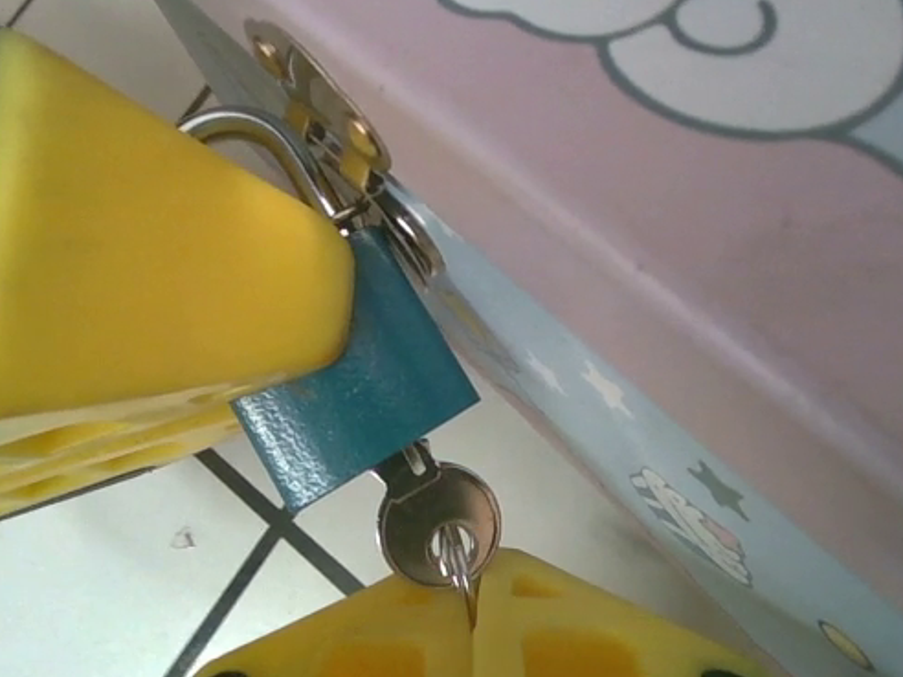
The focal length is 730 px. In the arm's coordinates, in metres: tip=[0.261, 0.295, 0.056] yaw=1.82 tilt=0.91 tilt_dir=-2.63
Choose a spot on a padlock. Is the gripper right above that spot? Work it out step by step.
Padlock: pixel (351, 393)
Spot straight below the gripper: (548, 607)
Offset right in the picture ~ -0.004 m
Offset up in the picture ~ 0.020 m
Picture right, in the arm's axes = (cos(yaw), sin(yaw)) = (cos(1.82), sin(1.82)) = (-0.247, 0.969)
Picture up, in the arm's axes = (-sin(yaw), cos(yaw)) = (-0.969, -0.247)
Move = offset right * picture right + offset up * picture up = -0.004 * (-0.247, 0.969) + 0.020 * (-0.969, -0.247) = (-0.018, -0.009) m
Target = tip + move = (0.261, 0.295) + (-0.018, -0.009) = (0.243, 0.286) m
Distance to move = sqrt((-0.018)**2 + (-0.009)**2) = 0.02012 m
Lined up (within 0.02 m)? 0.02012 >= 0.02, so no
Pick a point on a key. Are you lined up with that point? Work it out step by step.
Key: pixel (441, 527)
Spot straight below the gripper: (548, 607)
Offset right in the picture ~ 0.000 m
Offset up in the picture ~ 0.007 m
Picture right, in the arm's axes = (cos(yaw), sin(yaw)) = (cos(1.82), sin(1.82)) = (-0.247, 0.969)
Picture up, in the arm's axes = (-sin(yaw), cos(yaw)) = (-0.969, -0.247)
Move = offset right * picture right + offset up * picture up = 0.000 * (-0.247, 0.969) + 0.007 * (-0.969, -0.247) = (-0.007, -0.002) m
Target = tip + move = (0.261, 0.295) + (-0.007, -0.002) = (0.254, 0.293) m
Distance to move = sqrt((-0.007)**2 + (-0.002)**2) = 0.007 m
Lined up (within 0.02 m)? 0.007 < 0.02, so yes
